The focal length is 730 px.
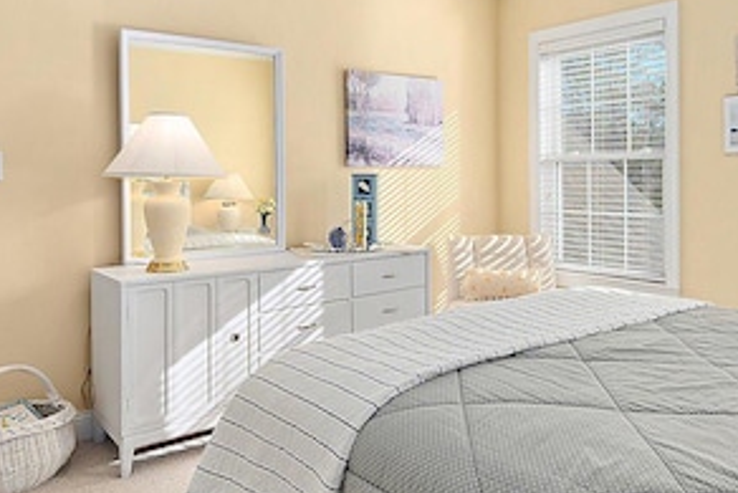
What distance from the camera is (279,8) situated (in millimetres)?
3802

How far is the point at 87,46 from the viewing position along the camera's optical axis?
11.0 ft

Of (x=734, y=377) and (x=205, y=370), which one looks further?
(x=205, y=370)

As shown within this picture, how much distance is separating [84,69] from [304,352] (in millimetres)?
2037

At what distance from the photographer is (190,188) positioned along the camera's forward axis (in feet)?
11.6

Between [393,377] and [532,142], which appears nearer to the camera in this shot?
[393,377]

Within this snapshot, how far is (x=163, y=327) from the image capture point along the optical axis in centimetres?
314

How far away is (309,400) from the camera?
172 cm

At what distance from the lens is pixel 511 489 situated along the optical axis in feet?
3.98

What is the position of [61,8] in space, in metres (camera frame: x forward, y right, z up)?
(3.28, -1.27, 1.02)

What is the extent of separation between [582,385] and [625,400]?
0.41 feet

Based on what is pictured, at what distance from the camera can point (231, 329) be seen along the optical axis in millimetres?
3303

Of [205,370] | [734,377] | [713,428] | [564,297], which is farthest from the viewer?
[205,370]

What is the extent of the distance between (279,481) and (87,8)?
247 cm

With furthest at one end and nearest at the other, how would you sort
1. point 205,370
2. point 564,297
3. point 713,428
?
1. point 205,370
2. point 564,297
3. point 713,428

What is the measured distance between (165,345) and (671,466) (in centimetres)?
237

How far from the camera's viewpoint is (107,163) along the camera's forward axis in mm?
3437

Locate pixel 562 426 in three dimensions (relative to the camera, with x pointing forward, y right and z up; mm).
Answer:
(1345, 367, -331)

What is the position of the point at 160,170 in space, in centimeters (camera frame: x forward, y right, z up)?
(316, -82, 32)

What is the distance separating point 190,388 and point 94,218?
0.87 meters

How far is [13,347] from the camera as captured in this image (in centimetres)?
335

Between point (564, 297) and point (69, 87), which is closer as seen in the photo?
point (564, 297)

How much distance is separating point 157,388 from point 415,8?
8.31 ft
